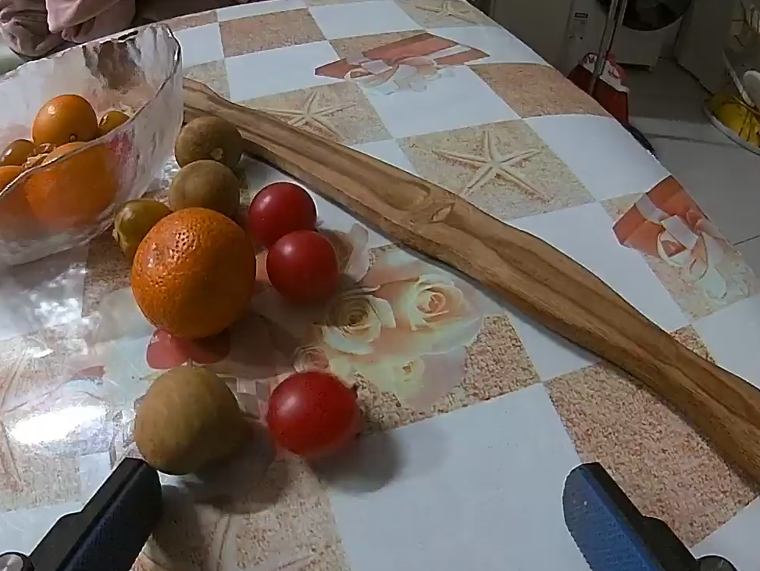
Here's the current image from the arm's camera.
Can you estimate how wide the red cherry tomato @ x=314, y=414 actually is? 2.2cm
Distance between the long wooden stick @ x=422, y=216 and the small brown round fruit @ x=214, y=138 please 8.5cm
